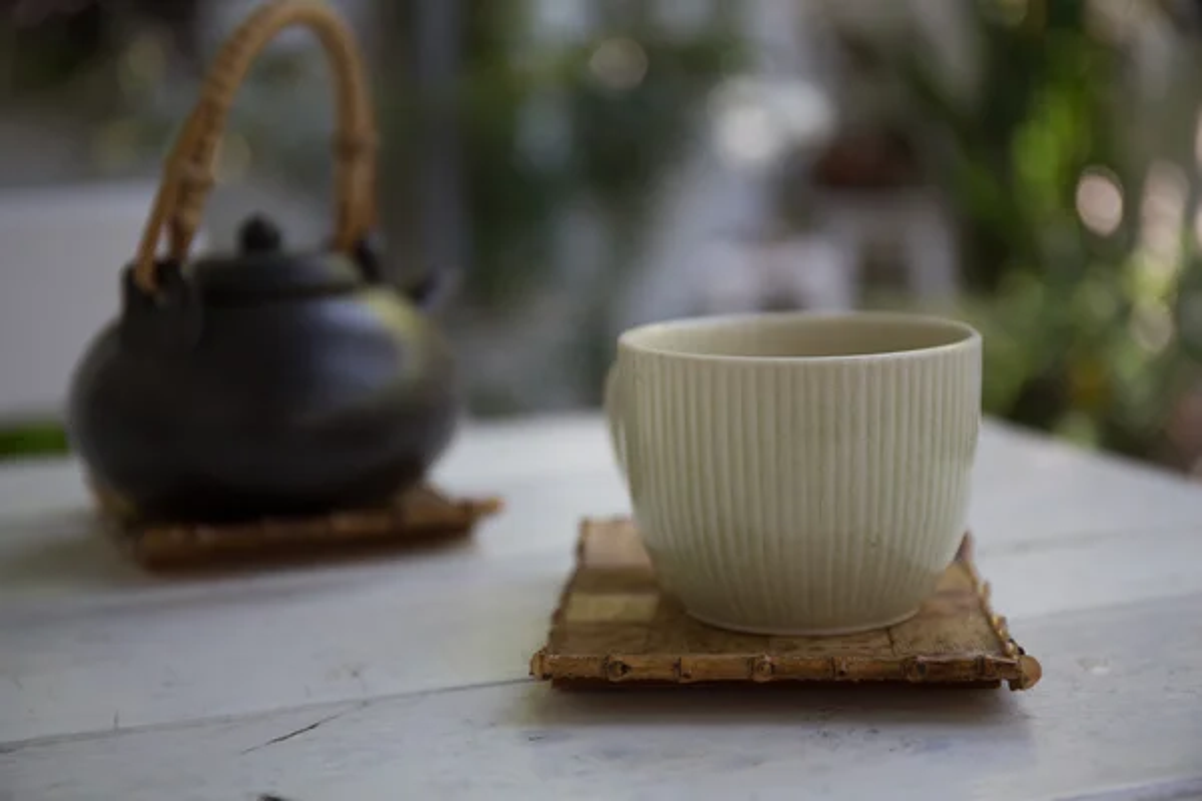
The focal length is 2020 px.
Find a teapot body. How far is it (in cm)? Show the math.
Position in the image: (261, 405)
Endpoints: (69, 417), (453, 389)
Apparent size = √((453 - 69)² + (417 - 389)²) = 385 px
True size ≈ 12.5 cm
Depth = focal length × true size / apparent size = 2020 × 12.5 / 385 = 65.6 cm
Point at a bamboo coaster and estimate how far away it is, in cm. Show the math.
Position in the image: (696, 651)
Endpoints: (551, 623), (1036, 663)
Apparent size = √((1036 - 551)² + (663 - 623)²) = 487 px
True size ≈ 12.9 cm
Depth = focal length × true size / apparent size = 2020 × 12.9 / 487 = 53.5 cm
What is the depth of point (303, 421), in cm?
64.5
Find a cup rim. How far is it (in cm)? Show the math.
Position in the image: (802, 315)
Endpoints: (618, 339), (978, 335)
Apparent size = √((978 - 618)² + (339 - 335)²) = 360 px
True size ≈ 10.0 cm
Depth = focal length × true size / apparent size = 2020 × 10.0 / 360 = 56.1 cm
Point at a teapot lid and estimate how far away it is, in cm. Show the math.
Position in the image: (271, 269)
Endpoints: (187, 269), (361, 275)
Apparent size = √((361 - 187)² + (275 - 269)²) = 174 px
True size ≈ 5.7 cm
Depth = focal length × true size / apparent size = 2020 × 5.7 / 174 = 66.2 cm
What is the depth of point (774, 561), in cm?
53.4
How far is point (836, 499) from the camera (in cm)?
52.9
